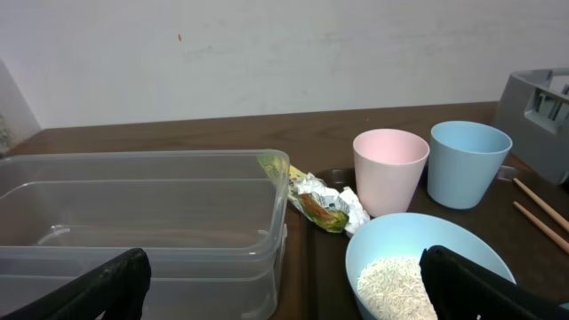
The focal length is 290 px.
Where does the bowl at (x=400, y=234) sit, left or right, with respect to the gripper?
Right
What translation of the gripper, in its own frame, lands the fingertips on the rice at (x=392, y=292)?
Right: 3.5 inches, down: 5.1 inches, forward: 3.8 inches
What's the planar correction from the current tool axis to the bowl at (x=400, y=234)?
Right: 4.2 inches, down: 4.1 inches
